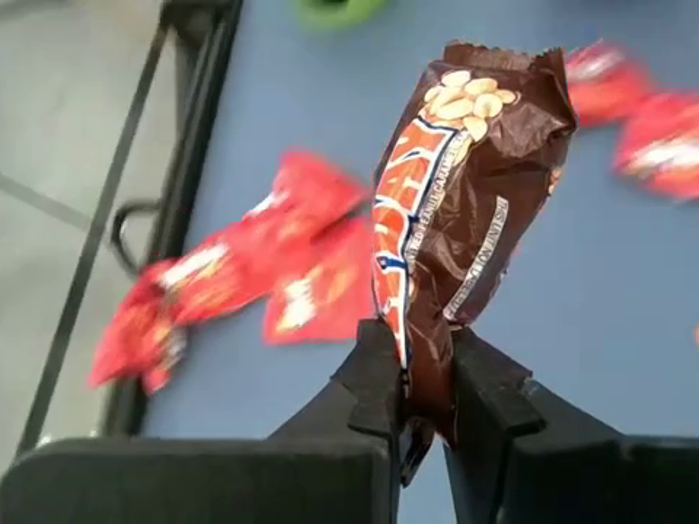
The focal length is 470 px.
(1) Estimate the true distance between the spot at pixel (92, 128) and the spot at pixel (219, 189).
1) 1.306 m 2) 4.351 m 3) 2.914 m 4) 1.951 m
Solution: 4
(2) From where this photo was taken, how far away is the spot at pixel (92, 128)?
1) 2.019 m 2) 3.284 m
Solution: 1
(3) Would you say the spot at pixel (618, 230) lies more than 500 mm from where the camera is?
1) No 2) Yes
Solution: 1
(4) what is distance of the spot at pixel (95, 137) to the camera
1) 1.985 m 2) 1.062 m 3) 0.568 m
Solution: 1
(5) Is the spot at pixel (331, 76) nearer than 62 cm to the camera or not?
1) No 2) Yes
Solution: 2
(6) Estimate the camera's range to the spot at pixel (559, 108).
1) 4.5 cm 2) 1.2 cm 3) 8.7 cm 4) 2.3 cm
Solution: 3
